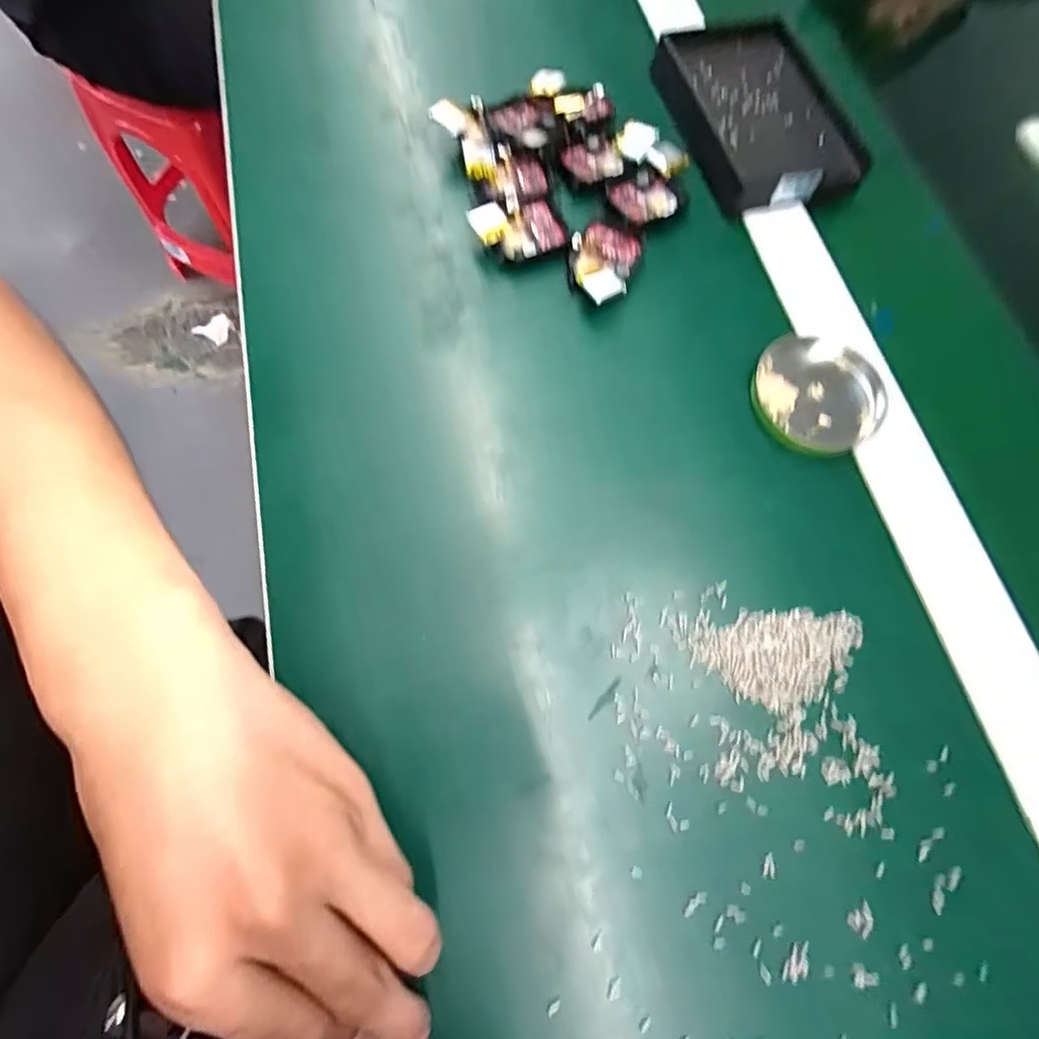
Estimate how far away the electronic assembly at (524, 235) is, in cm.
31.1
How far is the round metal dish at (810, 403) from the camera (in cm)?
28.7
